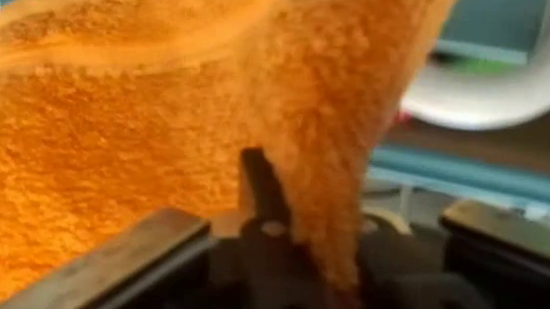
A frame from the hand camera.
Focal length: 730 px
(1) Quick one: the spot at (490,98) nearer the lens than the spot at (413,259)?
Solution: No
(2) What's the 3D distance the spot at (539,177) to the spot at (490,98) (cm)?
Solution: It's about 14.4 cm.
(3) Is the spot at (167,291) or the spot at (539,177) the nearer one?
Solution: The spot at (167,291) is nearer the lens.
